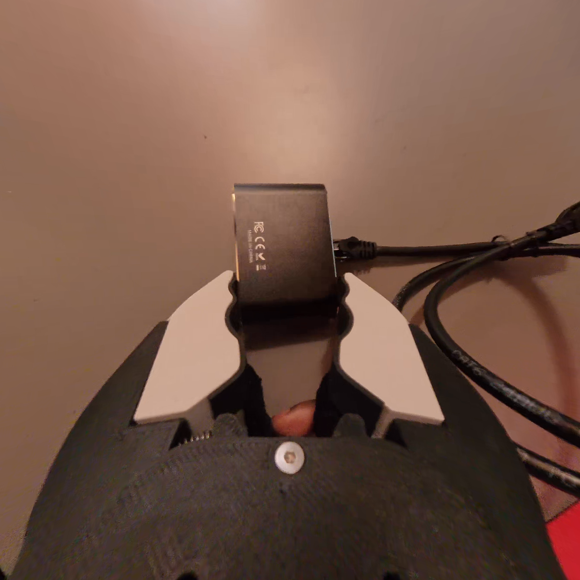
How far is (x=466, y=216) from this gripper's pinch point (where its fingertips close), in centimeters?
12.3

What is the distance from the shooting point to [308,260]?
0.12 metres

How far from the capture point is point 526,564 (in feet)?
0.13

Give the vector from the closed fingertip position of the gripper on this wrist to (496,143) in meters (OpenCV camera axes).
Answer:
(0.140, -0.091, 0.020)

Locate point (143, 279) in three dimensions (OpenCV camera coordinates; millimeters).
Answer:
(-87, -6, 145)

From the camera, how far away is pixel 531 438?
0.14 m

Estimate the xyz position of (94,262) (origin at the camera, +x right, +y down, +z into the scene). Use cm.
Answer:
(-11.6, -1.6, 14.4)

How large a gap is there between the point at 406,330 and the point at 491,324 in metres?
0.10

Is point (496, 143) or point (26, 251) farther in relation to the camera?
point (496, 143)

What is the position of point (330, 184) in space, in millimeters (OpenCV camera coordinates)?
(26, -68, 157)

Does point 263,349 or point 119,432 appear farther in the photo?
point 263,349

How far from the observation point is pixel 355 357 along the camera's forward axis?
0.08 metres

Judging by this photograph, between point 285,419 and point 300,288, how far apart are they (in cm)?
7.4

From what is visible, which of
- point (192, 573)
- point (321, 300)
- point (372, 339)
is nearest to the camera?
point (192, 573)

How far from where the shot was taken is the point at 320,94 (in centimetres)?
16.3

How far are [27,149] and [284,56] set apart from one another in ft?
0.57

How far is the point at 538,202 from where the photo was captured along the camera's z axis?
0.531 feet

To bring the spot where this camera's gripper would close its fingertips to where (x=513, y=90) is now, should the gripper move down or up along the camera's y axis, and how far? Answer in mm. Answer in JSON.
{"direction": "up", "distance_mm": 131}

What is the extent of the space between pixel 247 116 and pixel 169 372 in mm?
163

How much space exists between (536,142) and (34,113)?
0.33 m

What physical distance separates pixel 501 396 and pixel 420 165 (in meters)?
0.14

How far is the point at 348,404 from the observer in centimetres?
7.2

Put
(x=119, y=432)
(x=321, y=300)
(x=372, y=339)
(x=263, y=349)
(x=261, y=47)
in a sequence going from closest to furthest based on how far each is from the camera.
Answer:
(x=119, y=432) → (x=372, y=339) → (x=321, y=300) → (x=263, y=349) → (x=261, y=47)

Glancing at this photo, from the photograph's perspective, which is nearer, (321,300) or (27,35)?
(321,300)

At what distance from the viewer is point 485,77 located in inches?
6.67

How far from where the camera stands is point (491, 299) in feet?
0.50

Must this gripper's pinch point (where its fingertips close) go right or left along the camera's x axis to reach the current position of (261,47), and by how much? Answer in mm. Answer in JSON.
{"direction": "left", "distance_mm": 19}
